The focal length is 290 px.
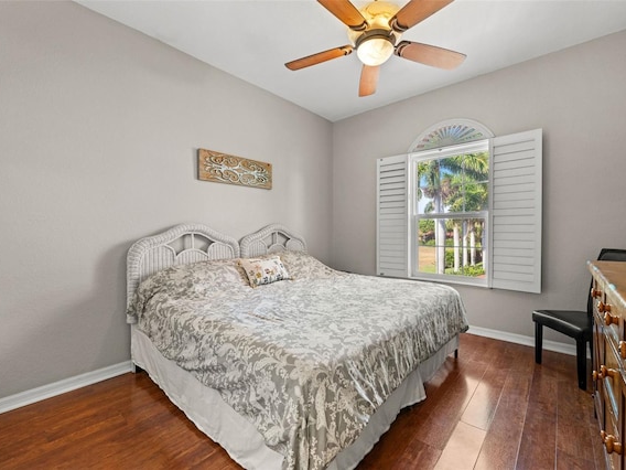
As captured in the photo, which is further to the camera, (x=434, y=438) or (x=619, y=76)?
(x=619, y=76)

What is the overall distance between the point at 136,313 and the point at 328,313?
1.61 metres

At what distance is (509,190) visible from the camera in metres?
2.87

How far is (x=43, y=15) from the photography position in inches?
80.4

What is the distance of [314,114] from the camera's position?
414 centimetres

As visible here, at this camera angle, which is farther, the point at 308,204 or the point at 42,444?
the point at 308,204

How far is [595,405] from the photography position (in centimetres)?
166

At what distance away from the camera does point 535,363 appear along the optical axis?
2.42 m

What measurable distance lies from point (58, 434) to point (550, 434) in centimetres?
280

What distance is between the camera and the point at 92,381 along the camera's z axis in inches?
88.6

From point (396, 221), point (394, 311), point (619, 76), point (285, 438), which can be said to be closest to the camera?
point (285, 438)

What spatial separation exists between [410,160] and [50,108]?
3418mm

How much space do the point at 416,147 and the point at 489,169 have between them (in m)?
0.88

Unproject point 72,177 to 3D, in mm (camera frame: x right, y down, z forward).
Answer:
(-1776, -427, 2163)

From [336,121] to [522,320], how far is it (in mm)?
3466

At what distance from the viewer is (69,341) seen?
7.12ft

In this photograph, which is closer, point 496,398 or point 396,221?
point 496,398

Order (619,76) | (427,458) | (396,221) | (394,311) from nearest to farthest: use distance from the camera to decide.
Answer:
(427,458) → (394,311) → (619,76) → (396,221)

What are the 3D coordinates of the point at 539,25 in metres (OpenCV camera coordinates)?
(1.85, -1.70, 2.31)

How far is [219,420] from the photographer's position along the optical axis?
1547 millimetres

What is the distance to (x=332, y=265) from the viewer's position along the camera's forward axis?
4409 millimetres

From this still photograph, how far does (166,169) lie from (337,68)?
6.46 ft

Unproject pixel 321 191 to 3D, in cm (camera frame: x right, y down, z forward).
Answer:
(13, -64, 423)
